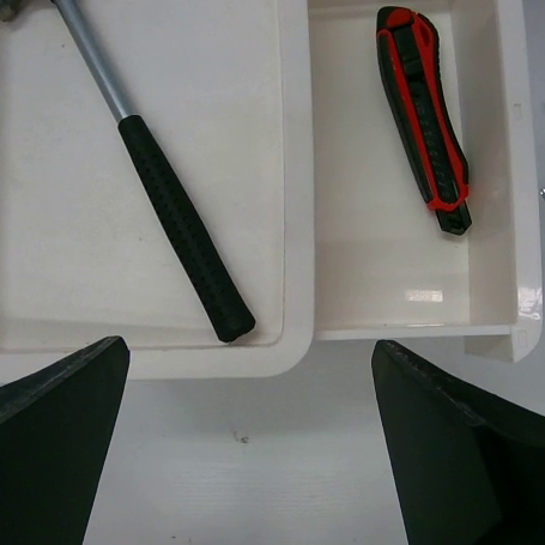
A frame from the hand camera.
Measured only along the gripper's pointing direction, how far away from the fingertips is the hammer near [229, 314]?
0.058 meters
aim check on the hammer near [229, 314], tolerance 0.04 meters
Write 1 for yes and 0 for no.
0
